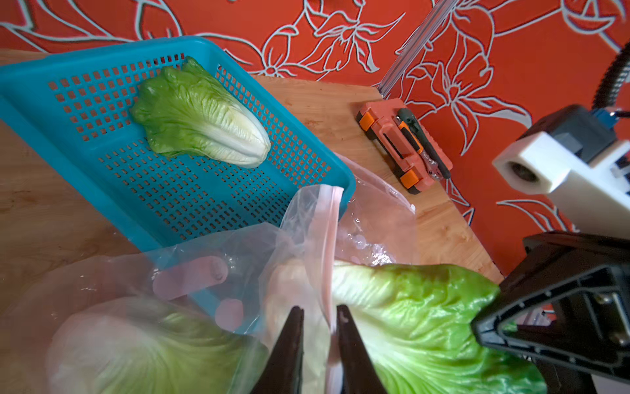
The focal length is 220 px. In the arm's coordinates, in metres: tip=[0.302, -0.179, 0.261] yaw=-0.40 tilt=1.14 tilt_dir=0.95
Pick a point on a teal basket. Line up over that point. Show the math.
Teal basket: pixel (69, 96)
Spot straight below the gripper: (318, 315)
Offset right in the picture ≈ -0.247 m
Offset up in the picture ≈ 0.222 m
Picture right, in the arm's axes = (cos(yaw), sin(yaw)) = (cos(-0.40), sin(-0.40)) = (0.921, -0.389)
Picture up, in the arm's axes = (-sin(yaw), cos(yaw)) = (0.389, 0.921)
Move = offset right · picture right + offset up · picture up = -0.247 · (0.921, -0.389) + 0.222 · (0.389, 0.921) = (-0.141, 0.301) m
New position = tip + move = (0.302, -0.179) + (-0.141, 0.301) = (0.161, 0.122) m
Distance to move = √((-0.141)² + 0.301²) = 0.332 m
Lined up already (within 0.02 m)? 0.332 ≥ 0.02, so no
